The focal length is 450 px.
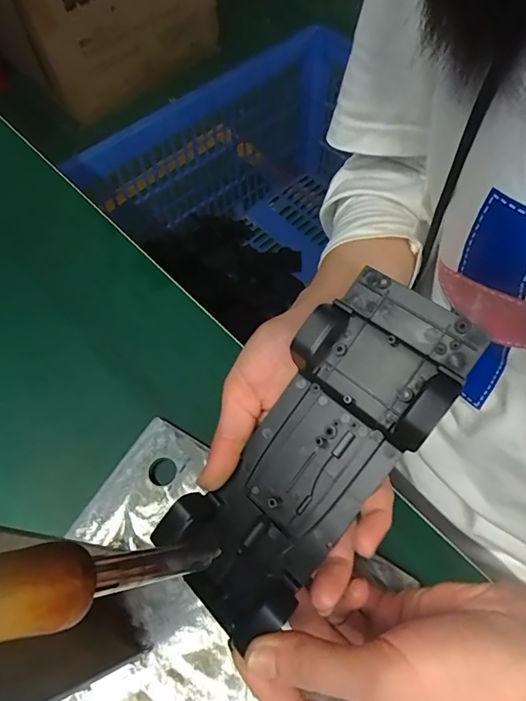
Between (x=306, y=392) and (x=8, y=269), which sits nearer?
(x=306, y=392)

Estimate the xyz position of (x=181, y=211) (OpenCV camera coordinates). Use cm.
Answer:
(-21.7, -36.9, 120.1)

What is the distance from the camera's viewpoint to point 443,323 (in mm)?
213

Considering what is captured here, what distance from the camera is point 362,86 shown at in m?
0.27

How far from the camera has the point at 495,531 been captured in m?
0.34

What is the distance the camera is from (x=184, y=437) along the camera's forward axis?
1.003 feet

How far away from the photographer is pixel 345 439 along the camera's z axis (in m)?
0.23

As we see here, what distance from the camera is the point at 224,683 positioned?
244 millimetres

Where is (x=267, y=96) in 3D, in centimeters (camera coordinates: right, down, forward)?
(1.1, -62.8, 111.9)

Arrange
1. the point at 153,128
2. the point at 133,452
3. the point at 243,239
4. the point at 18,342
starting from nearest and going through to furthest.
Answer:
the point at 133,452 < the point at 18,342 < the point at 153,128 < the point at 243,239

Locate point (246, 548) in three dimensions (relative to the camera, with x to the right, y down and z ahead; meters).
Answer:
(-0.008, 0.103, 0.234)

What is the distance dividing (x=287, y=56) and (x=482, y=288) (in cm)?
106.0

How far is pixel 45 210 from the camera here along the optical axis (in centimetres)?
39.1

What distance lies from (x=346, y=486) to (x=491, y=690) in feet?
0.30

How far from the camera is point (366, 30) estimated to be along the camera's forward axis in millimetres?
243

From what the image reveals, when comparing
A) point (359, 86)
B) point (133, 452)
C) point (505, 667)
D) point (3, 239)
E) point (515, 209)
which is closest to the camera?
point (505, 667)

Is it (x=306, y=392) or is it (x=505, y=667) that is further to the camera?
(x=306, y=392)

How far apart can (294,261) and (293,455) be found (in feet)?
3.64

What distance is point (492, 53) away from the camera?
0.19 meters

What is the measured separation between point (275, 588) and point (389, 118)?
0.918 feet

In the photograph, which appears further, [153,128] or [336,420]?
[153,128]

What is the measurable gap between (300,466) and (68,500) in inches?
13.60

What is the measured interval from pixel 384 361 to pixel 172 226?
109.3 cm
